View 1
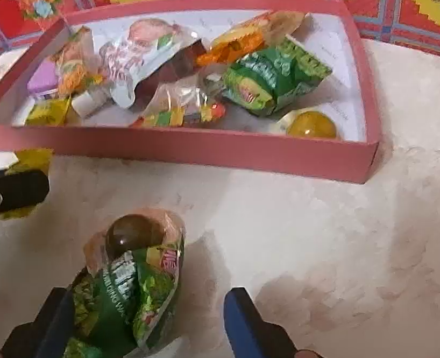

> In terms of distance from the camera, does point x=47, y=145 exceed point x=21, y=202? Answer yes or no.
yes
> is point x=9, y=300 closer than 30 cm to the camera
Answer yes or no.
yes
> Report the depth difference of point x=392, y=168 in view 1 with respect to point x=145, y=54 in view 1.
-3.5 cm
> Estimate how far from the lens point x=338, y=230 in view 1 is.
15.6 cm
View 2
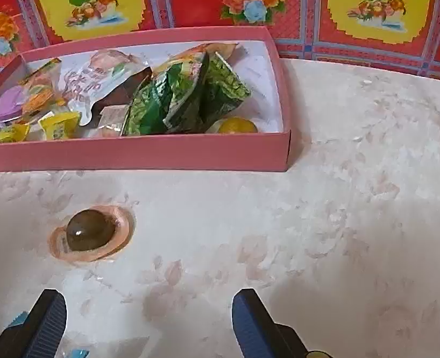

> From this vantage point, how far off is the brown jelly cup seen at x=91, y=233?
16.8 cm
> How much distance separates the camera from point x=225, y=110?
22.5 cm
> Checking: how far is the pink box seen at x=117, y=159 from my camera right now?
20.7 cm
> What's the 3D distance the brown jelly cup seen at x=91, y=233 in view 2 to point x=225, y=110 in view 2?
12.1 cm
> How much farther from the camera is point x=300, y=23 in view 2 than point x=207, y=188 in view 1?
12.6 cm
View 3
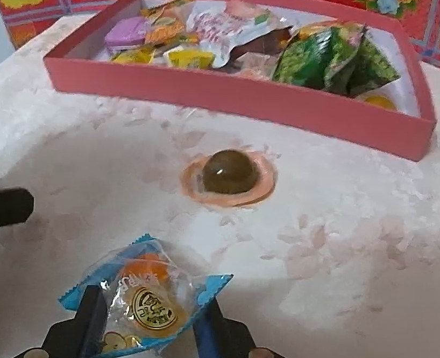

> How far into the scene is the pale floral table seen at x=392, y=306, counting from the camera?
13.0 cm
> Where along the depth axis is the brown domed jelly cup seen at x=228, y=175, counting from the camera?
16.4 cm
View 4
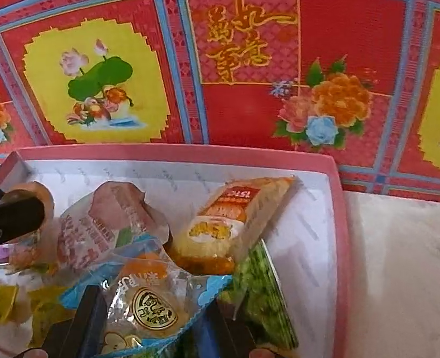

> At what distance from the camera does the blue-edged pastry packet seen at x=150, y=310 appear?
10.2 cm
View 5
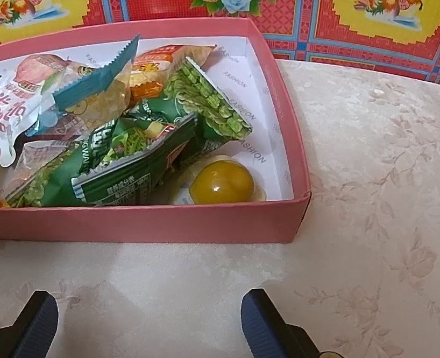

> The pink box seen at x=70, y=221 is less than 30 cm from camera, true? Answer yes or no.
yes
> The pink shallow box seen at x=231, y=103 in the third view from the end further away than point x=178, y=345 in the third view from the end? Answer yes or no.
yes
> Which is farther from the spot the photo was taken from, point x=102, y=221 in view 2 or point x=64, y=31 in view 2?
point x=64, y=31 in view 2
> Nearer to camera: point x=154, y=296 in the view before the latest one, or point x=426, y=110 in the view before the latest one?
point x=154, y=296 in the view before the latest one
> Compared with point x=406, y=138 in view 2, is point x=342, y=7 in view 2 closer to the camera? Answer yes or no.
no
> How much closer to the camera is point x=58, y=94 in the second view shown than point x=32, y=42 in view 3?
6.6 cm
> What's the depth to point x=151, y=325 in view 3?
9.6 cm
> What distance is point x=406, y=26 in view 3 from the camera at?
27.3 cm
